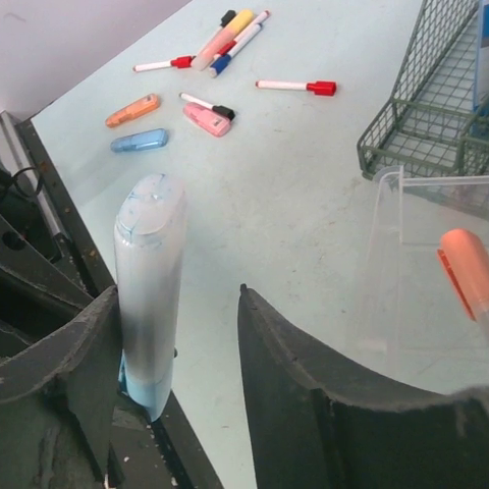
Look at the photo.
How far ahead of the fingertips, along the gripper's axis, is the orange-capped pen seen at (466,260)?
Approx. 4.5 centimetres.
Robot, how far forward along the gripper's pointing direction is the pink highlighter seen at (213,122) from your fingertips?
Approx. 38.9 centimetres.
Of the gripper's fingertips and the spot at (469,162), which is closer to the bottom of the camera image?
The gripper's fingertips.
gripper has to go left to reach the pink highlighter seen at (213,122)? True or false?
False.
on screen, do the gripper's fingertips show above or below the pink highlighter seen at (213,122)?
Below.
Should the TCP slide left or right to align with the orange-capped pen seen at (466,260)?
Right.
